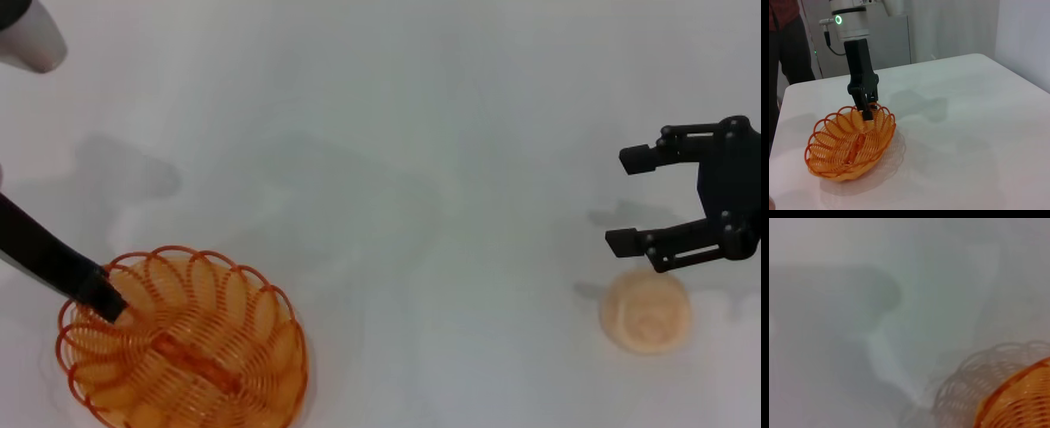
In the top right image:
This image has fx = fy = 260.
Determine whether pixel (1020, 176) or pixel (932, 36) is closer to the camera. pixel (1020, 176)
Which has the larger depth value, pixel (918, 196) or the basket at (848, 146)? the basket at (848, 146)
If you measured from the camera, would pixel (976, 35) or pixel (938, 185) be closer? pixel (938, 185)
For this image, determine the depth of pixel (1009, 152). 46.9cm
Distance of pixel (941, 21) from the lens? 138.9cm
